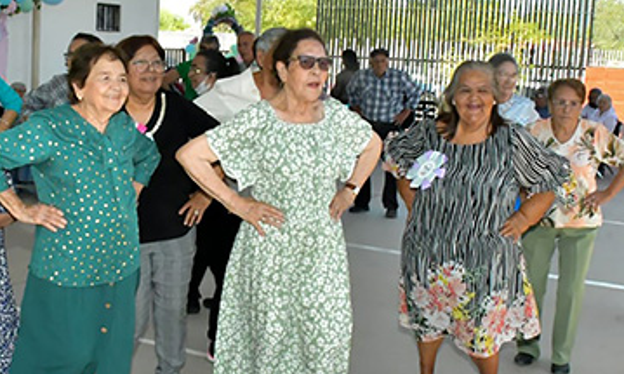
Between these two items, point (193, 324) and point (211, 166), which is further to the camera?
point (193, 324)

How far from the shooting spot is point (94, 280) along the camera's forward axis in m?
3.53

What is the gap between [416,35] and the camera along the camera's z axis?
19.1 m

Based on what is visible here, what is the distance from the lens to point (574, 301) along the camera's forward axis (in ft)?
17.6

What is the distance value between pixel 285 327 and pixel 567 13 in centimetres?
1522

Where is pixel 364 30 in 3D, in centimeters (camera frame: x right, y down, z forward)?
(101, -306, 1925)

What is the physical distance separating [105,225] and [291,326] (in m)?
0.83

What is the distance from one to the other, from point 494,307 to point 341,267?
35.3 inches

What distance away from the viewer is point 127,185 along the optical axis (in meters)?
3.64

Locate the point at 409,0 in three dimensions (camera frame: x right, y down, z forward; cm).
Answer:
(185, -356, 1893)

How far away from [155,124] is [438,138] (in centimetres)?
127

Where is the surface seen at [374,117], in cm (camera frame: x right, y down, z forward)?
(70, -78, 1104)

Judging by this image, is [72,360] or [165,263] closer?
[72,360]

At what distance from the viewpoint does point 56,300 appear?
11.5ft

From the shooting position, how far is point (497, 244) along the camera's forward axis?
4.29m

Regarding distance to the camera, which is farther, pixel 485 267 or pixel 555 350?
pixel 555 350

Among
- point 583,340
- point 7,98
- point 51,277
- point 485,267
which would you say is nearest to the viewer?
point 51,277

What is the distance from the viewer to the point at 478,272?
4290mm

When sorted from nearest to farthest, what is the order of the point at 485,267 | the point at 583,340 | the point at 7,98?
1. the point at 485,267
2. the point at 7,98
3. the point at 583,340

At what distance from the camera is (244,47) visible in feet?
30.4

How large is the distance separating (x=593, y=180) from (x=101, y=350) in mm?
2967

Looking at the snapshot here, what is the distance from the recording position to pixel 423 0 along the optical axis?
1890 centimetres

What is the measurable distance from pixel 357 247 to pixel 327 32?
1152cm
